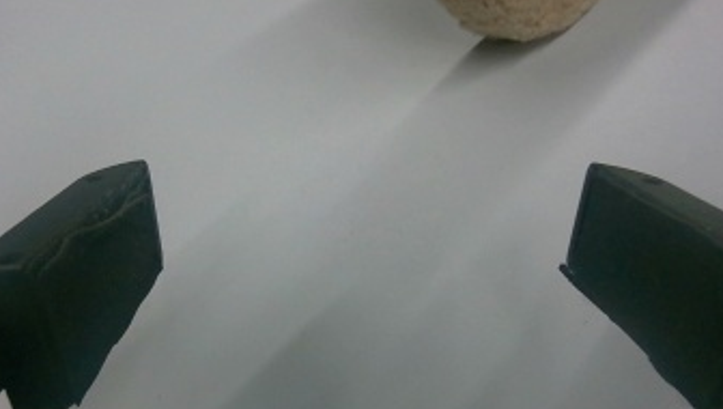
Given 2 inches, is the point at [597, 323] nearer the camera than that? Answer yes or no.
No.
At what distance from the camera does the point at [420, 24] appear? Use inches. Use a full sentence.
The distance between the lens and the point at [420, 24] is 8.1 inches.
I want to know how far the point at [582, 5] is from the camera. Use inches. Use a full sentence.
From where the picture was taken, the point at [582, 5] is about 7.2 inches away.
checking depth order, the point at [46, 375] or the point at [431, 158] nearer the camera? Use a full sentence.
The nearer to the camera, of the point at [46, 375] and the point at [431, 158], is the point at [46, 375].
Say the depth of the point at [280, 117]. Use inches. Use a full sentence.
Along the camera's viewing axis, the point at [280, 117] is 6.9 inches out.
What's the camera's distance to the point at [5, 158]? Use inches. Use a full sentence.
Along the camera's viewing axis, the point at [5, 158] is 6.5 inches out.
